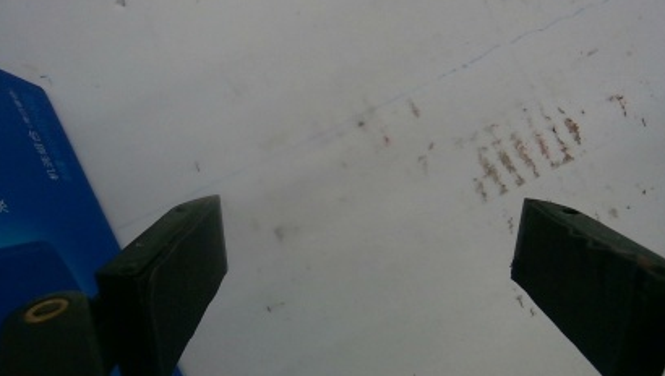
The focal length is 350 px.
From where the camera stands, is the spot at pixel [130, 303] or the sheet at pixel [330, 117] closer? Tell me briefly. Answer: The spot at pixel [130, 303] is closer to the camera.
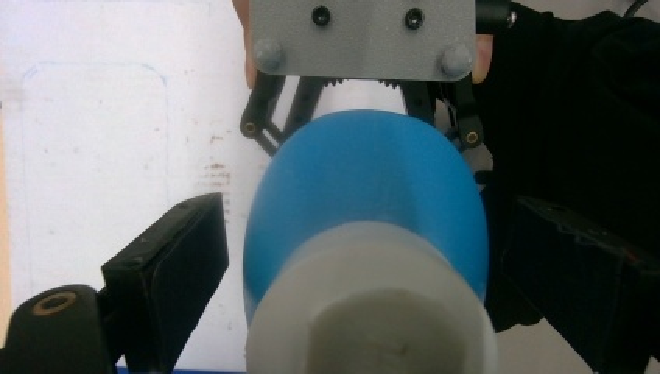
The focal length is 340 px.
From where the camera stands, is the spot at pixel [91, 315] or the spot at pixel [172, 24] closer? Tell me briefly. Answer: The spot at pixel [91, 315] is closer to the camera.
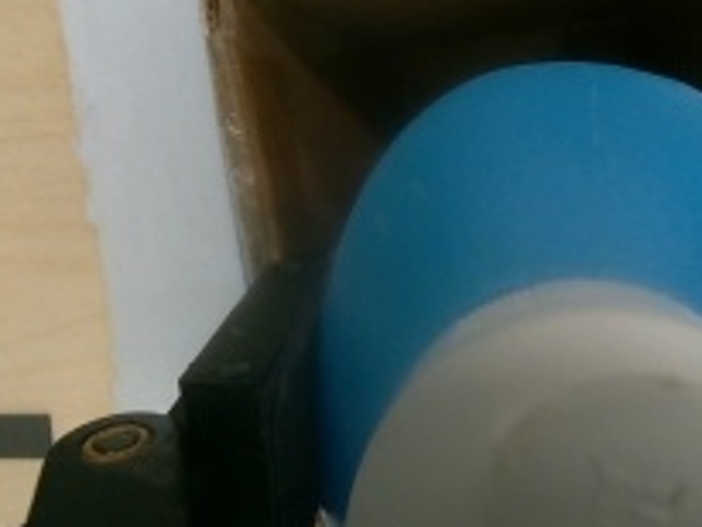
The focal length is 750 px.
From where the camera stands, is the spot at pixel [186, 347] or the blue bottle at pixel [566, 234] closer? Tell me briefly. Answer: The blue bottle at pixel [566, 234] is closer to the camera.
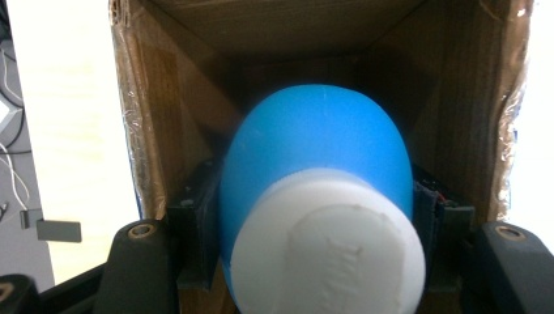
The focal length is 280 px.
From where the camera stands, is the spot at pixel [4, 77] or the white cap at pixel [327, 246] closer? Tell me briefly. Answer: The white cap at pixel [327, 246] is closer to the camera.
